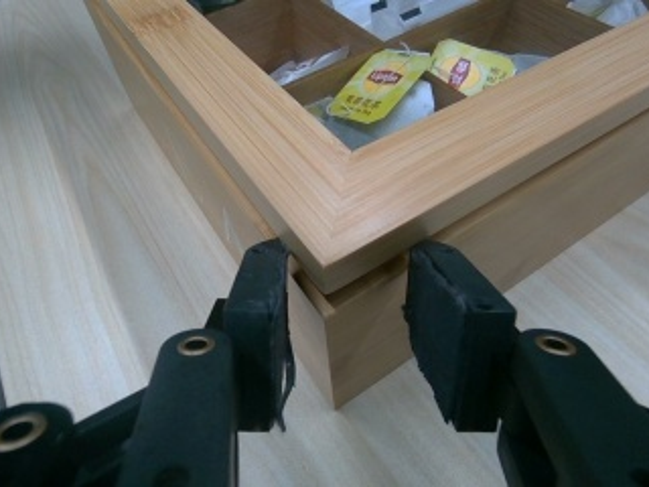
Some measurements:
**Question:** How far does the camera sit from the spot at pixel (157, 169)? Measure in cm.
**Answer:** 24.2

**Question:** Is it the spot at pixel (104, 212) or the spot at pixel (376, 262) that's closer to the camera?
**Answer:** spot at pixel (376, 262)

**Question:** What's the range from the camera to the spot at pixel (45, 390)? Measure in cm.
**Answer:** 17.0

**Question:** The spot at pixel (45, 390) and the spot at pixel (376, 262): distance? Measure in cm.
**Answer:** 15.8

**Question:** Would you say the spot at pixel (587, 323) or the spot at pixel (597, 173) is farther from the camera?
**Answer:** spot at pixel (587, 323)

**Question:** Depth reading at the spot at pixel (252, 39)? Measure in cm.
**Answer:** 20.6

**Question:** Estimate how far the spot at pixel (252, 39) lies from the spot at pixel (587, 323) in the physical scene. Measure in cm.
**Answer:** 19.0

